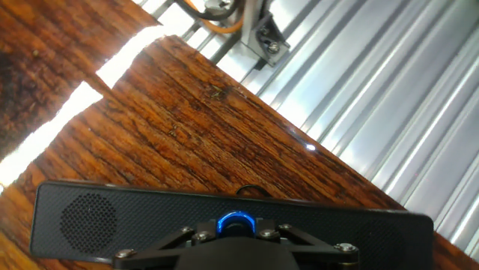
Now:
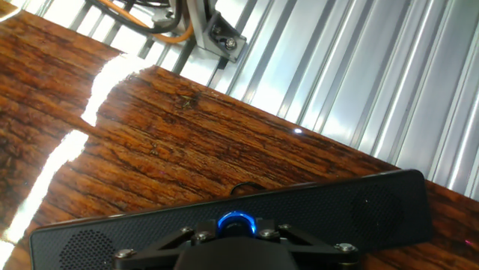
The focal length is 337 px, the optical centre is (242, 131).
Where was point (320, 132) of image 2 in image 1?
[338, 156]
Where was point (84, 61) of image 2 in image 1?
[129, 28]
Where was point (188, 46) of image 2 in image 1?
[231, 39]
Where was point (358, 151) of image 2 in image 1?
[371, 183]
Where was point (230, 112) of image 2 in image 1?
[256, 113]
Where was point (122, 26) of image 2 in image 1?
[174, 4]
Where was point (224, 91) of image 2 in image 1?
[255, 93]
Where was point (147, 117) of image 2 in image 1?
[174, 97]
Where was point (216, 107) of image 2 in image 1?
[243, 105]
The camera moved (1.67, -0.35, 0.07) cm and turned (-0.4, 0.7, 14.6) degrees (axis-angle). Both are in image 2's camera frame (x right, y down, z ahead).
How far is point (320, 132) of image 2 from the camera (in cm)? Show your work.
In image 1: (338, 156)
Lens distortion: small
With the camera's turn undone = (338, 156) rotated by (0.4, -0.7, -14.6) degrees = (336, 129)
Disparity in x = 336 - 320 = 16 px
Pixels from centre = 336 - 242 = 94 px
Depth = (focal length * move right - pixels from centre * move ahead) / disparity = (337 * 1.67 - 94 * 0.07) / 16 = (562.79 - 6.58) / 16 = 556.21 / 16 = 34.8 cm
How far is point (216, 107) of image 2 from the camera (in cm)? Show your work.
In image 1: (243, 105)
Lens distortion: small
With the camera's turn undone = (243, 105) rotated by (0.4, -0.7, -14.6) degrees = (232, 104)
Disparity in x = 232 - 216 = 16 px
Pixels from centre = 232 - 242 = -10 px
Depth = (focal length * move right - pixels from centre * move ahead) / disparity = (337 * 1.67 - (-10) * 0.07) / 16 = (562.79 - (-0.7)) / 16 = 563.49 / 16 = 35.2 cm
